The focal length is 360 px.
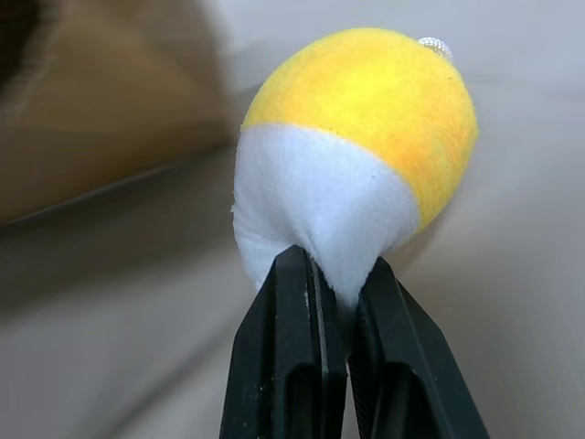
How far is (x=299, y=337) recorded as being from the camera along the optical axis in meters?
0.06

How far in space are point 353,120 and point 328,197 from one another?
1.7 cm

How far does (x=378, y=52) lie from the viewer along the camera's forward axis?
8.4 centimetres

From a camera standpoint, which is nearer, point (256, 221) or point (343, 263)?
point (343, 263)

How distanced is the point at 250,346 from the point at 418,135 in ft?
0.18

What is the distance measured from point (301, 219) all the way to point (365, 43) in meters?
0.05

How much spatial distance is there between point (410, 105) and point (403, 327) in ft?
0.15

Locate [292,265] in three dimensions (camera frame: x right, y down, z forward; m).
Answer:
(0.001, 0.009, 0.070)

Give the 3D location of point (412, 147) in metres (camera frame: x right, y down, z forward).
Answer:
(0.026, -0.015, 0.075)

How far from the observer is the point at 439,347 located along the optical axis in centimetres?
6.1

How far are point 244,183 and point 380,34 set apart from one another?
5.2cm

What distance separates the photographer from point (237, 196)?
103 millimetres

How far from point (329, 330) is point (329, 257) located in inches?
0.52

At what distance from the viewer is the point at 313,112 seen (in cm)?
7.6

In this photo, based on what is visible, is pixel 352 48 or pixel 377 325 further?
pixel 352 48

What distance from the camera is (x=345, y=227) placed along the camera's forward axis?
0.221 ft

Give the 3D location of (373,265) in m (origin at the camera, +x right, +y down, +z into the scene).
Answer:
(0.017, 0.009, 0.070)

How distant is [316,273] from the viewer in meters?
0.07

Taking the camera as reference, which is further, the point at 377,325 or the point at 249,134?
the point at 249,134

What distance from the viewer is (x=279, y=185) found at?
0.08 meters

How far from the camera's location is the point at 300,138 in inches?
2.95
